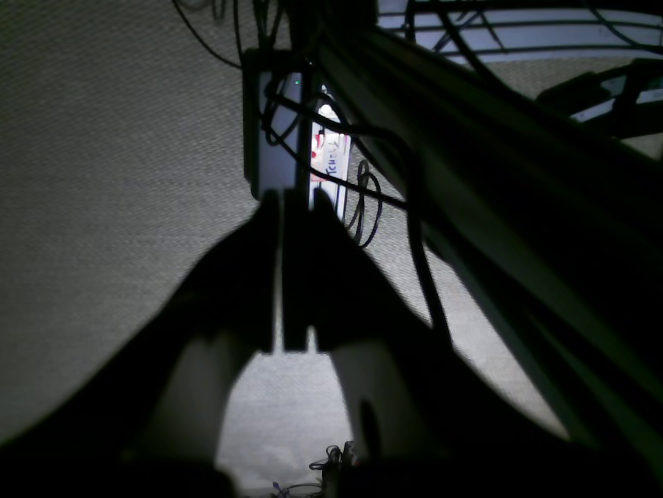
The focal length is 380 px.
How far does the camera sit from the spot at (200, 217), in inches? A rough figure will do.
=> approx. 27in
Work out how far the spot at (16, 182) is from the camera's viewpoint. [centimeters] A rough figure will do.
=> approx. 58cm
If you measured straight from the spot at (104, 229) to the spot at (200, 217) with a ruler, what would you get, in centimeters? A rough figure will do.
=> approx. 18cm
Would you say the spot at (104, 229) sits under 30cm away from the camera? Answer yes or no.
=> no
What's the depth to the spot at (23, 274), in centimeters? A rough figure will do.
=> approx. 68cm
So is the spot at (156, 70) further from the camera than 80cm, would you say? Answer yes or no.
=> no
